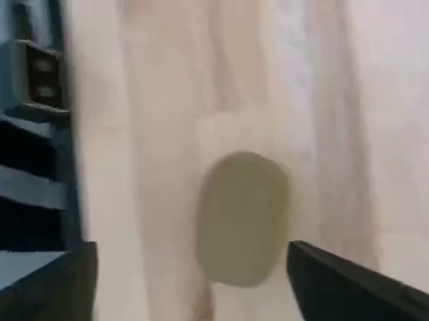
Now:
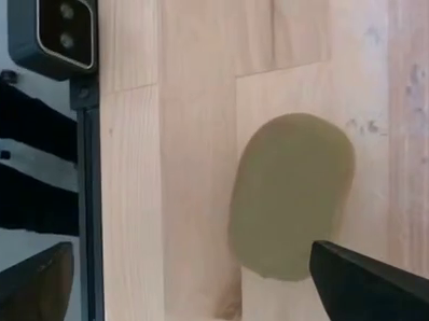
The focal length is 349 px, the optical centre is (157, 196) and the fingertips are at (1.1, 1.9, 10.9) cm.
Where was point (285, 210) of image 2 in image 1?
[239, 231]
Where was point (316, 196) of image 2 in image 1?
[263, 218]
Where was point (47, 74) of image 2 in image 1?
[30, 119]
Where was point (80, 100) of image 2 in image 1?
[59, 138]
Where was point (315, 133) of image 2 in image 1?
[260, 167]
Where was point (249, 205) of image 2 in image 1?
[211, 228]
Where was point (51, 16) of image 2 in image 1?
[31, 74]
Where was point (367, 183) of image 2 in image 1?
[304, 202]
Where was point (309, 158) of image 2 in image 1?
[255, 190]
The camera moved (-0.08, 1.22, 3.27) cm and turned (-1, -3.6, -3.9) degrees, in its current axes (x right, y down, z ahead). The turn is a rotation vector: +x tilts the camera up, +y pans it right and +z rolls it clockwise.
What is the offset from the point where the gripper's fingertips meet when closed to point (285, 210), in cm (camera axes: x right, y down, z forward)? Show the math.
Same point in image 1: (239, 231)
Lens distortion: small
Corrected for the turn = (239, 231) rotated by (1, 3.6, 3.9) degrees = (260, 232)
Disparity in x = 260 - 285 = -25 px
Pixels from centre = 260 - 157 = 103 px
Depth = (focal length · move right - pixels from centre · move ahead) / disparity = (349 · (-0.08) - 103 · 3.27) / (-25) = (-27.92 - 336.81) / (-25) = -364.73 / (-25) = 14.6 cm
Right of the camera = (x - centre x) · depth / focal length = (285 - 157) · 14.6 / 349 = 5.4 cm
Down from the camera = (y - centre y) · depth / focal length = (210 - 196) · 14.6 / 349 = 0.6 cm
Offset = (right, down, depth) - fingertips = (5.4, 0.6, 14.6) - (1.1, 1.9, 10.9) = (4.3, -1.3, 3.7) cm
If I closed now, would that point be between the fingertips? no
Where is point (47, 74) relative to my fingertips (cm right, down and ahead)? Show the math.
Same point in image 1: (30, 119)
Lens distortion: small
Corrected for the turn = (30, 119) rotated by (1, 3.6, 3.9) degrees = (59, 107)
Disparity in y = 107 - 74 = 33 px
Pixels from centre = 107 - 196 = -89 px
Depth = (focal length · move down - pixels from centre · move ahead) / disparity = (349 · 1.22 - (-89) · 3.27) / 33 = (425.78 - (-291.03)) / 33 = 716.81 / 33 = 21.7 cm
Right of the camera = (x - centre x) · depth / focal length = (47 - 157) · 21.7 / 349 = -6.8 cm
Down from the camera = (y - centre y) · depth / focal length = (74 - 196) · 21.7 / 349 = -7.6 cm
Offset = (right, down, depth) - fingertips = (-6.8, -7.6, 21.7) - (1.1, 1.9, 10.9) = (-7.9, -9.5, 10.8) cm
If I closed now, would that point be between the fingertips? no
